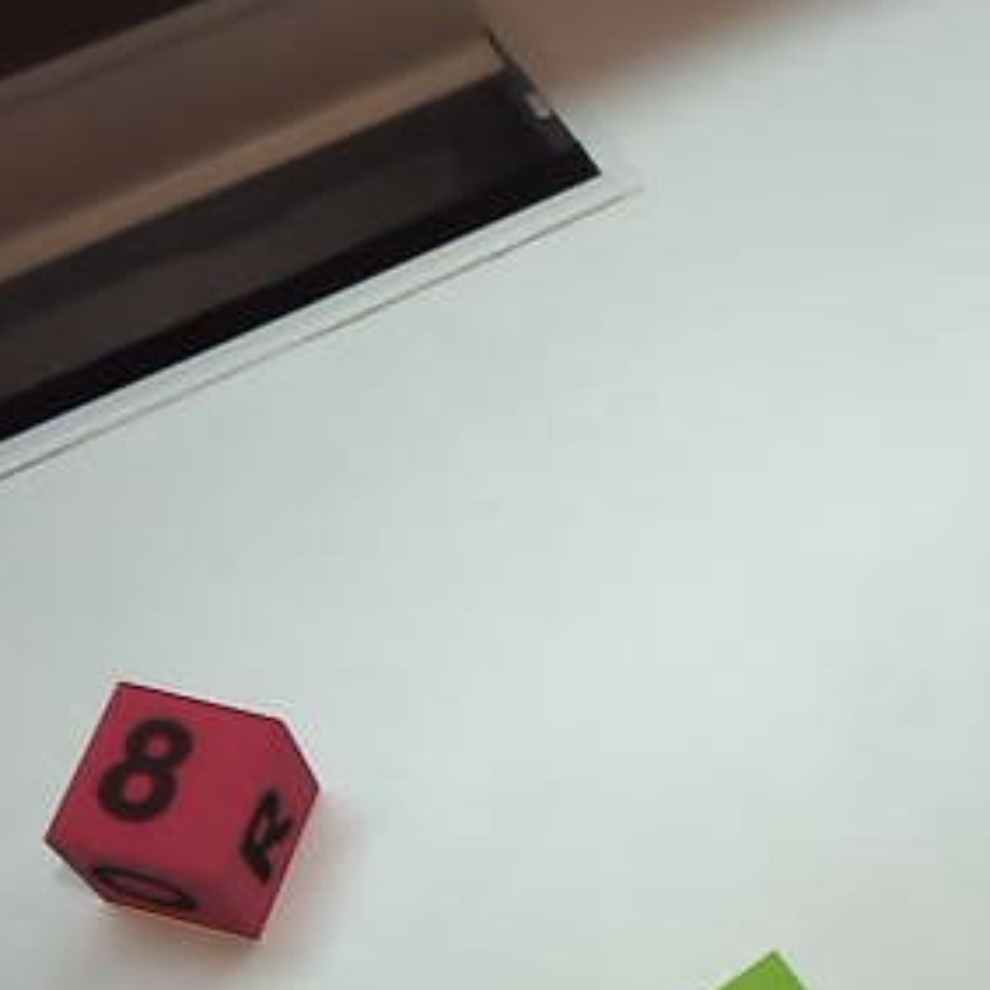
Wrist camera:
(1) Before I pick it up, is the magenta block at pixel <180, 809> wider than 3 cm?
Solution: yes
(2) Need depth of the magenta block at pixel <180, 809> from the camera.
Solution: That's 440 mm.
